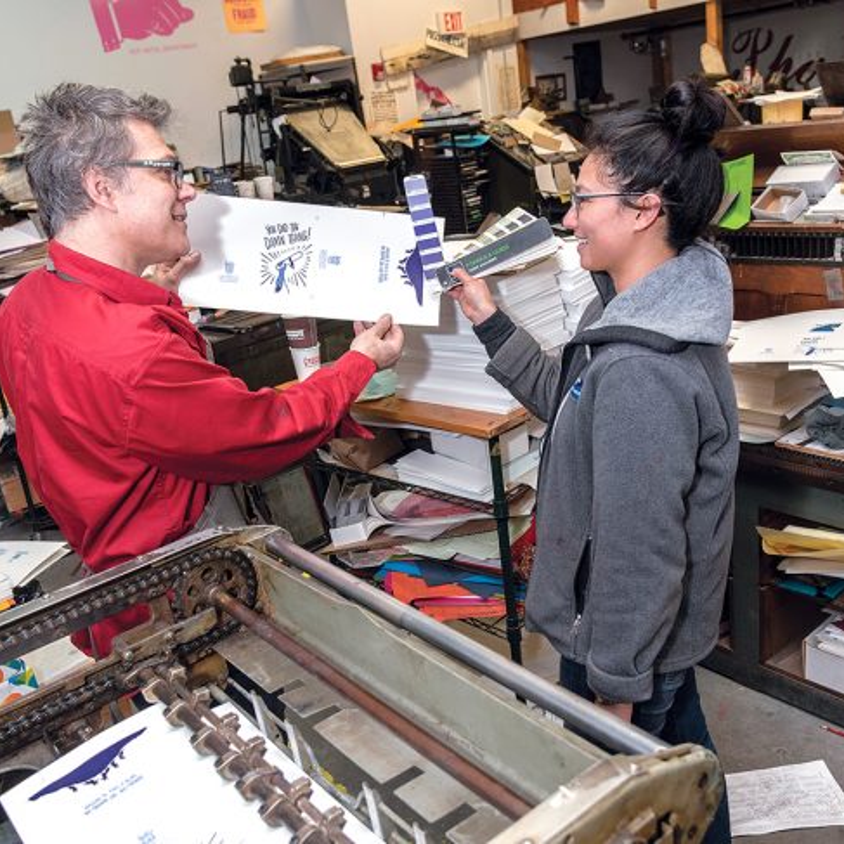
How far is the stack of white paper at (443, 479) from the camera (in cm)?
210.4
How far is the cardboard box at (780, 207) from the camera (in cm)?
214.5
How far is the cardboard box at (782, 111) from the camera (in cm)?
234.8
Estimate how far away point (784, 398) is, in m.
1.944
